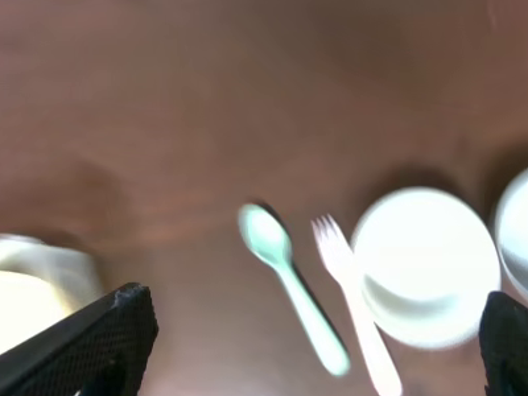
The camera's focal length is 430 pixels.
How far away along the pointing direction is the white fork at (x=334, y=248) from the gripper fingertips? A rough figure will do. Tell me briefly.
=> Approx. 254 mm.
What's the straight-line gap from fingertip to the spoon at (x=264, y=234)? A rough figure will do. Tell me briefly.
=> About 299 mm straight-line.
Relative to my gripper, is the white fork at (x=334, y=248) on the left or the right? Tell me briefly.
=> Right for the white fork at (x=334, y=248).
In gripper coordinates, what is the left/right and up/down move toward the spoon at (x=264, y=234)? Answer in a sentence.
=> It's 44 mm left and 147 mm down in the gripper's frame.
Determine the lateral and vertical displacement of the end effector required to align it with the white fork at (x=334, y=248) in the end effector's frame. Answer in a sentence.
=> Move 19 mm right and 161 mm down.
